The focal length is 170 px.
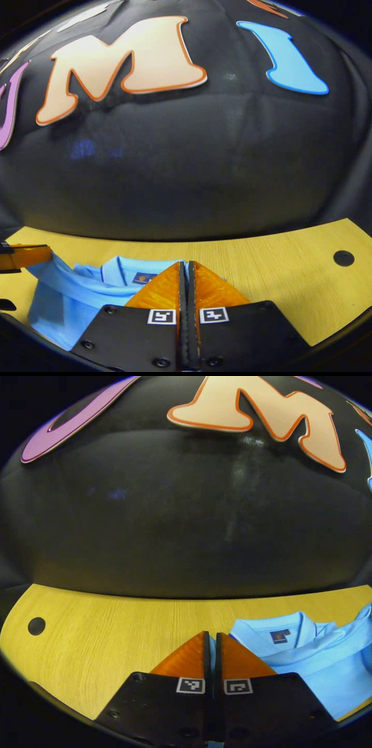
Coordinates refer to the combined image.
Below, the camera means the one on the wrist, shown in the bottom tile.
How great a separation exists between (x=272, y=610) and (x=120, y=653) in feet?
0.90

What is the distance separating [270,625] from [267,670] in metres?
0.18

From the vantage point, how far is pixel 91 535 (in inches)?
8.31

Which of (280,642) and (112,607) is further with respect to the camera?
(112,607)

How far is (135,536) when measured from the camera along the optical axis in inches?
8.60

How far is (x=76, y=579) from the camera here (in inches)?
10.17

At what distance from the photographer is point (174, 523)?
21.0 cm

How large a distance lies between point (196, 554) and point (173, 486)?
0.11 metres

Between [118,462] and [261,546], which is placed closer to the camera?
[118,462]

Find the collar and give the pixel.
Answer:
(279, 636)

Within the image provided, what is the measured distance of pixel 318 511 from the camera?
199 millimetres

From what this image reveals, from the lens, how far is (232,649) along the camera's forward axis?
0.10 metres

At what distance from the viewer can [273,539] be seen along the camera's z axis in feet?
0.75

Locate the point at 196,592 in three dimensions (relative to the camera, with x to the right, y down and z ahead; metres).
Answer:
(0.017, 0.060, 0.281)

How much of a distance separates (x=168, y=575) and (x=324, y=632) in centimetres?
29.6

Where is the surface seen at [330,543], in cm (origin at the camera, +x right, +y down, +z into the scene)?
(28.0, -4.4, 23.1)

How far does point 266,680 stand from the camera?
5.5cm

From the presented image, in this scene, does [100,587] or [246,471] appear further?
[100,587]
